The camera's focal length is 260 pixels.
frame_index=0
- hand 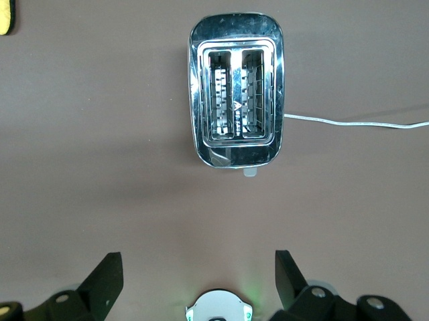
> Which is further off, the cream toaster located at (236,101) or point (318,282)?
point (318,282)
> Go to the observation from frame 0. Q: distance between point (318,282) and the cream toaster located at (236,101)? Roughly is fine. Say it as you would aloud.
fifty-eight centimetres
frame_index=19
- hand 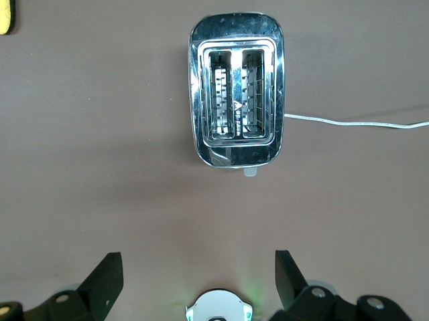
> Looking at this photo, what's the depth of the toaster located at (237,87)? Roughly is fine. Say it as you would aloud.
forty-one centimetres
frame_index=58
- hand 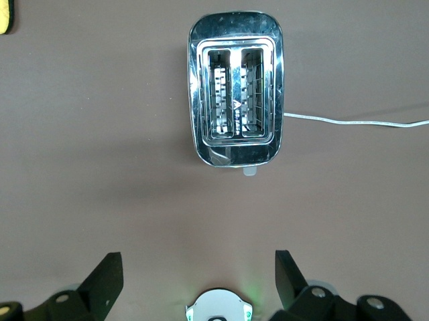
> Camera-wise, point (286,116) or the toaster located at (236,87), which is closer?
the toaster located at (236,87)
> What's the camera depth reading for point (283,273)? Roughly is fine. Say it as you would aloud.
thirteen centimetres
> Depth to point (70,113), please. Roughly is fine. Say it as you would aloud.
sixty centimetres
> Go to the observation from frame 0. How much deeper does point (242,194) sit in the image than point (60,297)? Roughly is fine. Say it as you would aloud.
fifty-five centimetres
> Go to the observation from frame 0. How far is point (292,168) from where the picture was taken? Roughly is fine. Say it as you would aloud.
sixty-three centimetres
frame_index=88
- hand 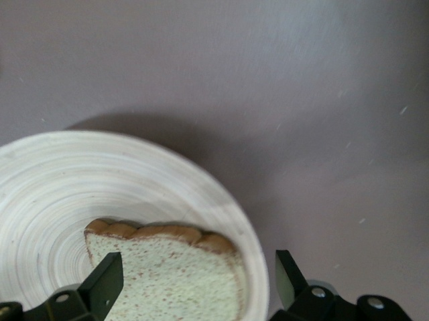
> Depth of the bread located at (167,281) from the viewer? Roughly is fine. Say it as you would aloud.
twenty-two centimetres
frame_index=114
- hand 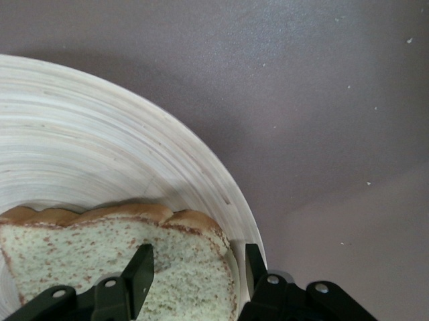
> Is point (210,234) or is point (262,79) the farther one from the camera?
point (262,79)
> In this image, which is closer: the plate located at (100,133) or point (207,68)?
the plate located at (100,133)
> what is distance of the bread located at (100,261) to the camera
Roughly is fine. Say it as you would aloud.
fifteen centimetres
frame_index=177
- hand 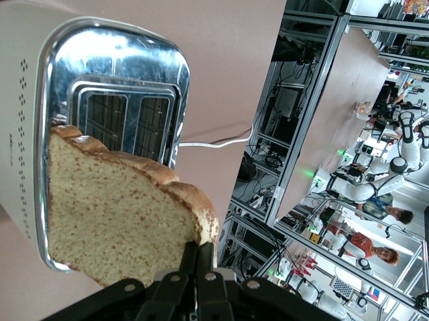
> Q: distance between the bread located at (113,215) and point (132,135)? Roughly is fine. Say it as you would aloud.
nine centimetres
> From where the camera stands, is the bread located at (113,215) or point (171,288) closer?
point (171,288)
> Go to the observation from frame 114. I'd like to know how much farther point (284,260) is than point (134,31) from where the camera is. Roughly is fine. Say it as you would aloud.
five centimetres
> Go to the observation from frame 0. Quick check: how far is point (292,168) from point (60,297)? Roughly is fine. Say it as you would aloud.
fifty-nine centimetres
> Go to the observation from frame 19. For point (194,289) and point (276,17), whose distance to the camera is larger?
point (194,289)
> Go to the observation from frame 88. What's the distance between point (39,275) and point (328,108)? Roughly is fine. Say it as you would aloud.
thirty-one centimetres
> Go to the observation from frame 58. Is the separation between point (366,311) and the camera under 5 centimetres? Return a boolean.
false
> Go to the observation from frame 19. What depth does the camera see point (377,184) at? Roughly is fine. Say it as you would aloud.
sixty-four centimetres
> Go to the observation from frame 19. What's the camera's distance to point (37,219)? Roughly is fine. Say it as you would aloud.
sixty-eight centimetres
